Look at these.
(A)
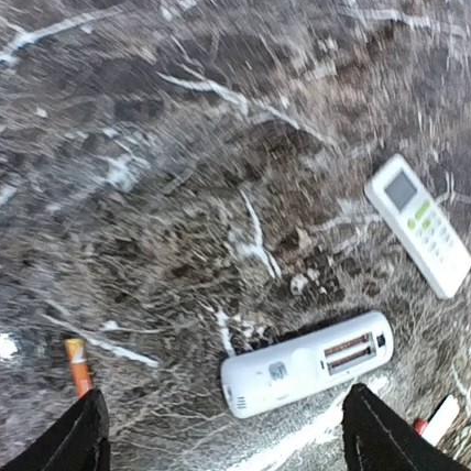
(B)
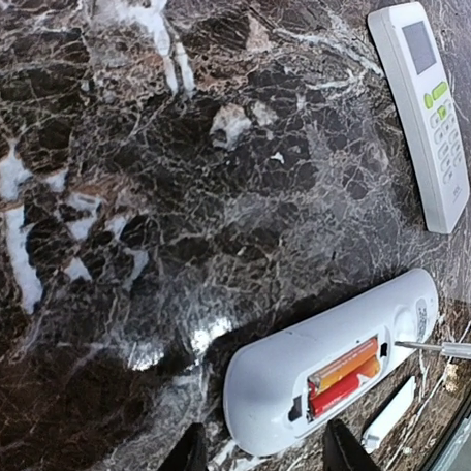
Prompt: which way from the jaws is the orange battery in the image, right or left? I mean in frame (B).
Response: right

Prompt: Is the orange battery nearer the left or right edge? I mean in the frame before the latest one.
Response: left

